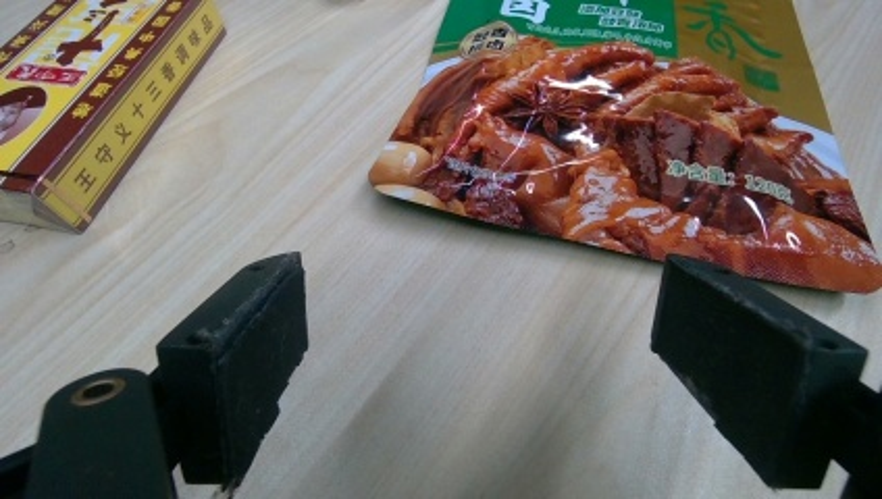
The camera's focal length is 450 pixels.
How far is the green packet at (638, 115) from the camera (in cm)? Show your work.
Actual size ~ 15.8 cm
Edge pixels: (424, 76), (836, 151)
Size in pixels = sqrt((836 - 424)**2 + (151 - 76)**2) = 419 px
Depth = focal length * actual size / size in pixels = 450 * 15.8 / 419 = 17.0 cm
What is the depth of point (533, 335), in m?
0.133
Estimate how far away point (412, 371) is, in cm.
12.8
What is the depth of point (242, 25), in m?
0.219
